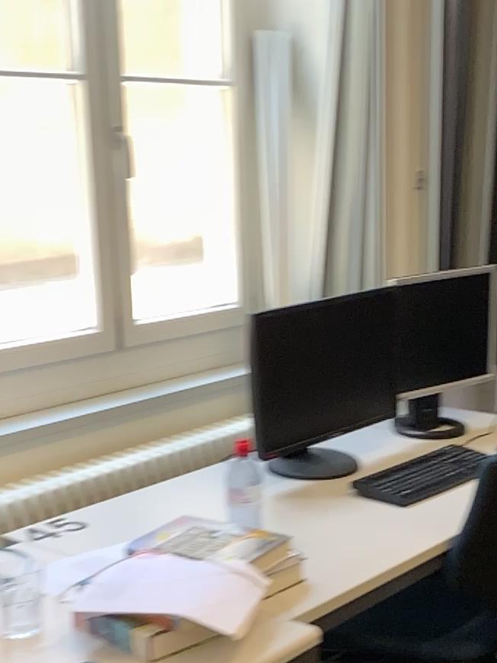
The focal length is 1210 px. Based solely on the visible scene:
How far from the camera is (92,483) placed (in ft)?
10.8

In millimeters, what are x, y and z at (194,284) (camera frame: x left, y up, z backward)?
(176, 154, -4093)

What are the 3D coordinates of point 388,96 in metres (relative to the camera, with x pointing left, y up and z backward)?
(-0.43, 0.71, -3.71)

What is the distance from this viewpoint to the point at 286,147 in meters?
3.99

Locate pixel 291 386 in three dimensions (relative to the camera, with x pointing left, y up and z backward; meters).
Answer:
(-0.11, -0.14, -3.00)

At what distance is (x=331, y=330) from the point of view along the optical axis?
307 centimetres

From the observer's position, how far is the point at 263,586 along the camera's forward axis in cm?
226

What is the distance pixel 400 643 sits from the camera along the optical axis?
2.73m

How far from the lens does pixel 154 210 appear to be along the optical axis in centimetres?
403

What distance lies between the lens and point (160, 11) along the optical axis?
4.19 meters

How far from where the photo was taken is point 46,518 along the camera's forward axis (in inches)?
119

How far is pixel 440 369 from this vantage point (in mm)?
3461
